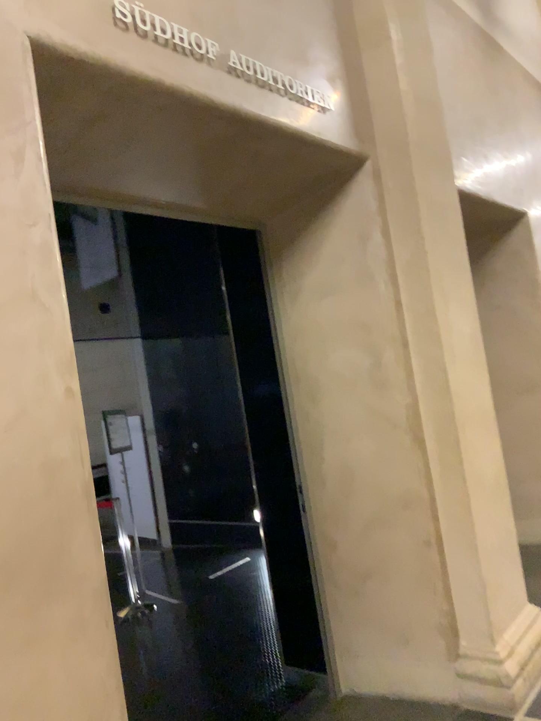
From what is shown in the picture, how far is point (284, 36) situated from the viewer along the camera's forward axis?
8.55 ft

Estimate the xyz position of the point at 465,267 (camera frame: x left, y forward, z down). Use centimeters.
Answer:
(-107, 328, -47)

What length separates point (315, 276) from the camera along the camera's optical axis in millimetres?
3162

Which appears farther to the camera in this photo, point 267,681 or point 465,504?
point 267,681

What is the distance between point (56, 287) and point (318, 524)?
6.94ft

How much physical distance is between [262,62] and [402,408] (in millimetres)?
1711

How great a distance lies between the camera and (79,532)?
1518 millimetres

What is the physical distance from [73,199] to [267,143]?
83 cm

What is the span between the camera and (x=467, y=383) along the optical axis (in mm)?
2990

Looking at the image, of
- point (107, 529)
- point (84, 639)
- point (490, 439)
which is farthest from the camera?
point (490, 439)

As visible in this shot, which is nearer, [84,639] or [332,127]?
[84,639]

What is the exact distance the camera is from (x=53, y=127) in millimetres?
1962

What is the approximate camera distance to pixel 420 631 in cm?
297

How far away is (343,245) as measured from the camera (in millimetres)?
3086

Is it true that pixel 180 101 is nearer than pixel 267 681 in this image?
Yes

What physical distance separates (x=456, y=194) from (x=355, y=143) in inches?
47.4

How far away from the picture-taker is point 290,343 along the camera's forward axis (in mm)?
3234

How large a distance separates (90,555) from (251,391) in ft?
6.28

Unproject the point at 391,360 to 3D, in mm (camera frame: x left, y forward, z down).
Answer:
(-617, 3010, 40)

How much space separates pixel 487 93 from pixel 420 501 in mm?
3258

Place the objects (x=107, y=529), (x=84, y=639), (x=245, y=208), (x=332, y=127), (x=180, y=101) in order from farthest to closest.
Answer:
(x=245, y=208) → (x=332, y=127) → (x=180, y=101) → (x=107, y=529) → (x=84, y=639)

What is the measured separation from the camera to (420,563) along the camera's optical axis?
2.96 meters

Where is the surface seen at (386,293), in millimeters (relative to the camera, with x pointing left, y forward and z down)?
(-590, 3018, -302)
